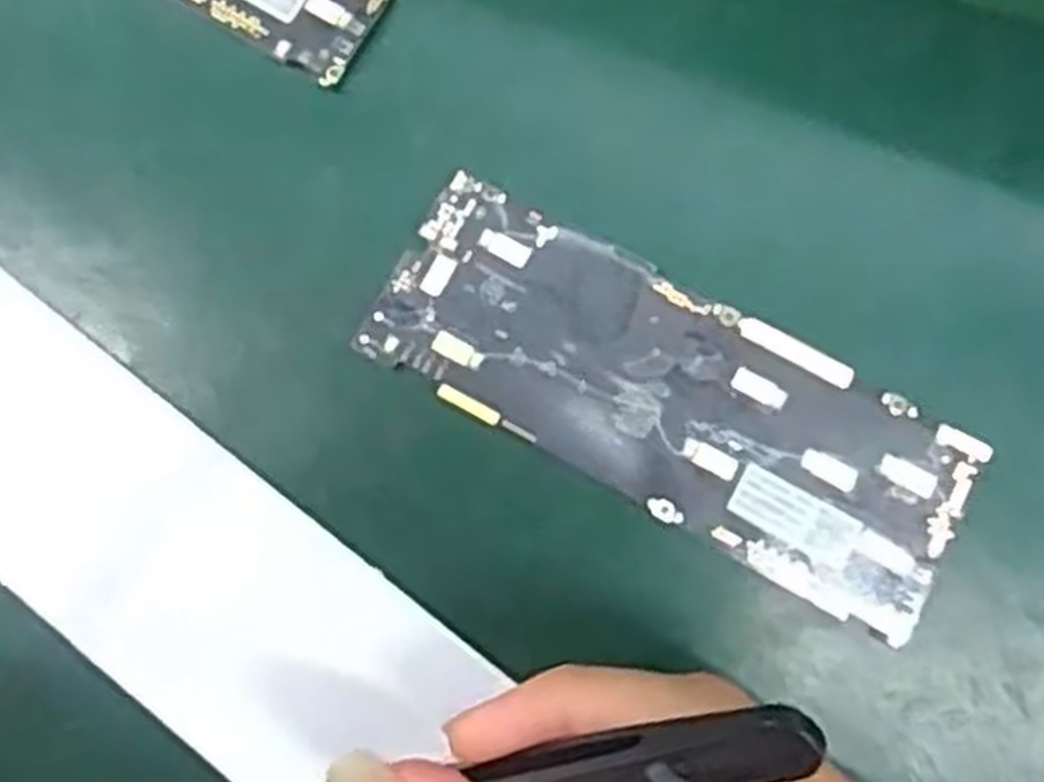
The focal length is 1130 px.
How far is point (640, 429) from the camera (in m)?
0.230
